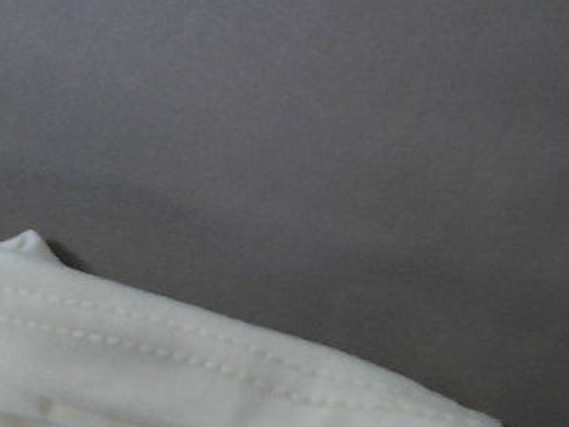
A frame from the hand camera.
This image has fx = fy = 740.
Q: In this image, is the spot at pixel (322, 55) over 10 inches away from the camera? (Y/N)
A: N
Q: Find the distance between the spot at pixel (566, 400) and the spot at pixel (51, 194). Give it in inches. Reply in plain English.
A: The segment joining the spot at pixel (566, 400) and the spot at pixel (51, 194) has a length of 4.7 inches.
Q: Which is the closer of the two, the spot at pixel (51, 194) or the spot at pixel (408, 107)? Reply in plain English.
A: Comparing the spot at pixel (51, 194) and the spot at pixel (408, 107), the smaller distance from the camera belongs to the spot at pixel (408, 107).
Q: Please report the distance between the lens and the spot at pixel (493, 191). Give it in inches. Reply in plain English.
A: Along the camera's viewing axis, the spot at pixel (493, 191) is 5.7 inches out.
